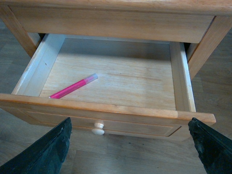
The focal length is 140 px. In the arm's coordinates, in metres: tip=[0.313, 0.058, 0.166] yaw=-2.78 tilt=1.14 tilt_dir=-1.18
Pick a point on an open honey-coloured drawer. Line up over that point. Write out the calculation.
Open honey-coloured drawer: pixel (108, 108)
Spot straight below the gripper: (124, 165)
Offset right in the picture ≈ -0.023 m
Offset up in the picture ≈ 0.060 m
Picture right, in the arm's axes = (cos(yaw), sin(yaw)) = (cos(-2.78), sin(-2.78)) = (-0.935, -0.354)
Picture up, in the arm's axes = (-sin(yaw), cos(yaw)) = (0.354, -0.935)
Move = offset right × picture right + offset up × picture up = -0.023 × (-0.935, -0.354) + 0.060 × (0.354, -0.935) = (0.043, -0.048) m
Target = tip + move = (0.313, 0.058) + (0.043, -0.048) = (0.356, 0.010) m
Length of the move = √(0.043² + (-0.048)²) = 0.064 m
Lined up before moving (within 0.02 m)? 0.064 ≥ 0.02, so no
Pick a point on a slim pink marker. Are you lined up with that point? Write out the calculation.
Slim pink marker: pixel (74, 86)
Spot straight below the gripper: (124, 165)
Offset right in the picture ≈ -0.119 m
Offset up in the picture ≈ 0.168 m
Picture right, in the arm's axes = (cos(yaw), sin(yaw)) = (cos(-2.78), sin(-2.78)) = (-0.935, -0.354)
Picture up, in the arm's axes = (-sin(yaw), cos(yaw)) = (0.354, -0.935)
Move = offset right × picture right + offset up × picture up = -0.119 × (-0.935, -0.354) + 0.168 × (0.354, -0.935) = (0.171, -0.115) m
Target = tip + move = (0.313, 0.058) + (0.171, -0.115) = (0.484, -0.057) m
Length of the move = √(0.171² + (-0.115)²) = 0.206 m
Lined up (within 0.02 m)? 0.206 ≥ 0.02, so no
